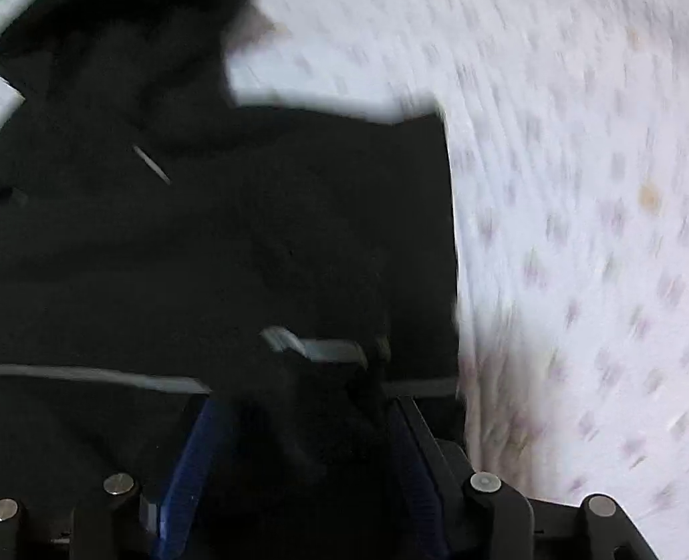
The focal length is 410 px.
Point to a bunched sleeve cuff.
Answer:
(319, 389)

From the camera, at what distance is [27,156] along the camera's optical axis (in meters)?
0.23

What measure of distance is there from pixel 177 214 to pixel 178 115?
0.307 feet

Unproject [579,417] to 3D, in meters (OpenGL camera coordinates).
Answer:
(0.113, -0.062, -0.164)

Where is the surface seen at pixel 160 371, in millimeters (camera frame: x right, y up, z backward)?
(-73, -36, -148)

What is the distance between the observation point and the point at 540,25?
278mm

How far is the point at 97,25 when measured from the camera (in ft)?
0.86

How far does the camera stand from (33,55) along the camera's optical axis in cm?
26.0

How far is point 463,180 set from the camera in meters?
0.22

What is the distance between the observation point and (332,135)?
0.711ft

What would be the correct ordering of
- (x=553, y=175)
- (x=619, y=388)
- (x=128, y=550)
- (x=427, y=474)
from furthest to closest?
(x=553, y=175) → (x=619, y=388) → (x=427, y=474) → (x=128, y=550)

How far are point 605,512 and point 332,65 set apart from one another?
28.9cm

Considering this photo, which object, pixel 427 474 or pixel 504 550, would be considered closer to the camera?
pixel 504 550

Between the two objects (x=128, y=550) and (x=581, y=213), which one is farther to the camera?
(x=581, y=213)

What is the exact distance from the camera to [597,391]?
0.17 m

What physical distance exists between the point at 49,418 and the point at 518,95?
0.34 meters

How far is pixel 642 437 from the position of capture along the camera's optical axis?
0.15 metres

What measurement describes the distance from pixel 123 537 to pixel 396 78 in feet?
0.92
